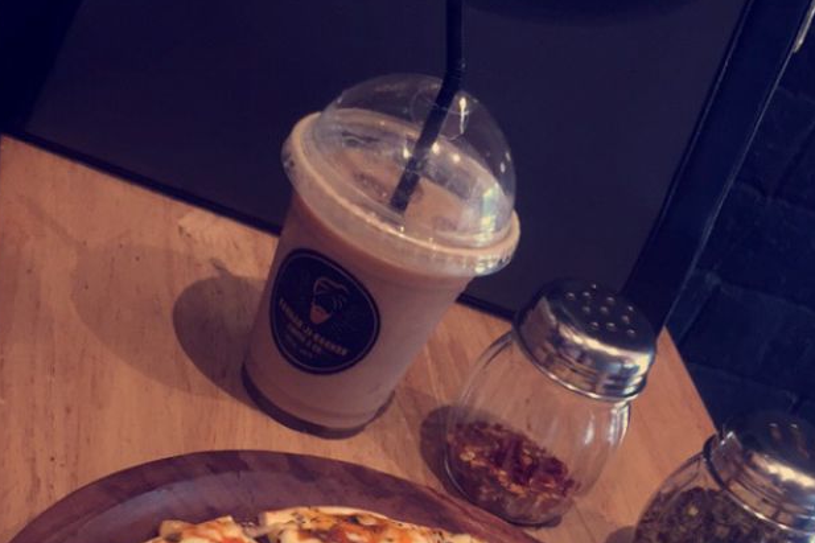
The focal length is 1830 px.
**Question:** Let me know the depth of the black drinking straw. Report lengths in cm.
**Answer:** Its depth is about 71.9 cm.

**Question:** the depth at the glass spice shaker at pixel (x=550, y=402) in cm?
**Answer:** Depth: 77.8 cm.

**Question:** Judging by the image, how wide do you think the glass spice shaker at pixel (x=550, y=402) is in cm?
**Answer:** Probably around 6.9 cm.

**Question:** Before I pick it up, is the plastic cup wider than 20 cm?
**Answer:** no

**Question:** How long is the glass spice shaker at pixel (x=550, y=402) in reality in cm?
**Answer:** I'd guess 10.7 cm.

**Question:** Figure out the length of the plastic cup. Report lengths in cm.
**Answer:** I'd put the plastic cup at 14.8 cm.

